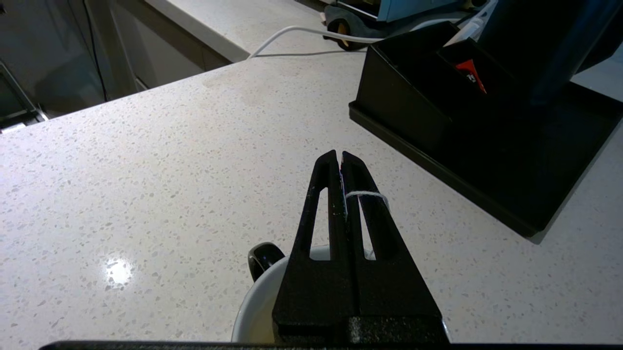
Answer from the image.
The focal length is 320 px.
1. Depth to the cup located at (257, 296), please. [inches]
5.4 inches.
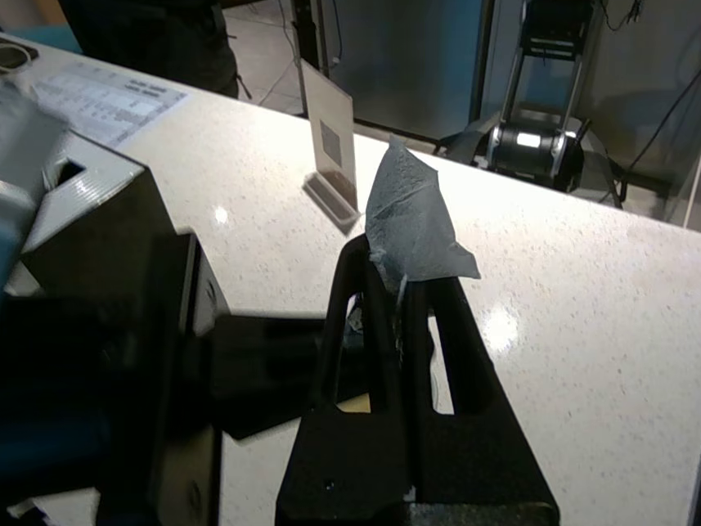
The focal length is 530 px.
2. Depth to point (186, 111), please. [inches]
32.2 inches.
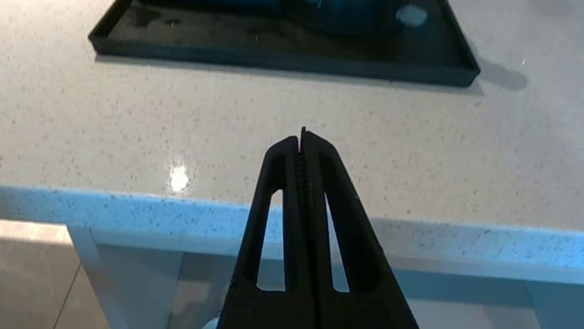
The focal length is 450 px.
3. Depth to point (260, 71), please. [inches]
15.2 inches.
